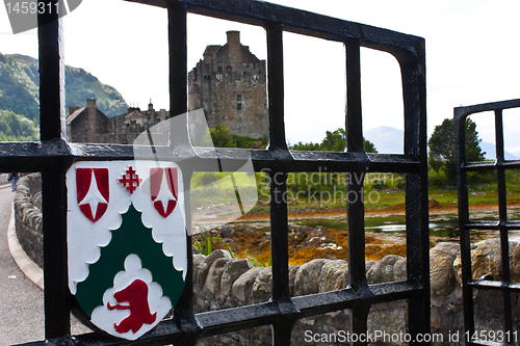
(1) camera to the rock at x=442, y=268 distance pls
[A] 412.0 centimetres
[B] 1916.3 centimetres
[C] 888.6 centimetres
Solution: A
